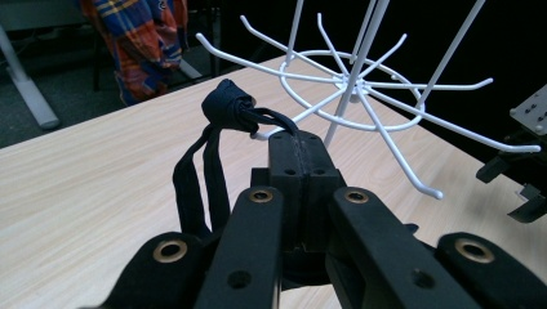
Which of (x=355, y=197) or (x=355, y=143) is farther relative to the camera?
(x=355, y=143)

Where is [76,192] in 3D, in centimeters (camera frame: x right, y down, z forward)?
(-22.3, 4.4, 31.6)

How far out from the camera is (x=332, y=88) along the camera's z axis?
0.603 meters

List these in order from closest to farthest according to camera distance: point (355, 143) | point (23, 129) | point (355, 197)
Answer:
point (355, 197), point (355, 143), point (23, 129)

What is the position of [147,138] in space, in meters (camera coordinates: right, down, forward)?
(-0.177, -0.022, 0.395)

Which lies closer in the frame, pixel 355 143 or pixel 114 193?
pixel 114 193

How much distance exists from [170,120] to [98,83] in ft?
3.915

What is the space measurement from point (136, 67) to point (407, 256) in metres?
1.052

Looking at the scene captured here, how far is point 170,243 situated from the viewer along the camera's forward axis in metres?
0.062

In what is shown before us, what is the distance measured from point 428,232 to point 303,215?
1.172ft

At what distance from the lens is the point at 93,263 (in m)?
0.267

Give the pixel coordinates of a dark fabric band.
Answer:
(226,110)

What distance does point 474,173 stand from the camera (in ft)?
1.592

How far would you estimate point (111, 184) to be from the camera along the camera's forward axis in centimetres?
33.2

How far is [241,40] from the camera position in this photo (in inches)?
54.83

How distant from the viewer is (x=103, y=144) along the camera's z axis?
1.223 feet

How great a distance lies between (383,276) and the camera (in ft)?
0.169

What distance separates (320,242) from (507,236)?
1.482 ft
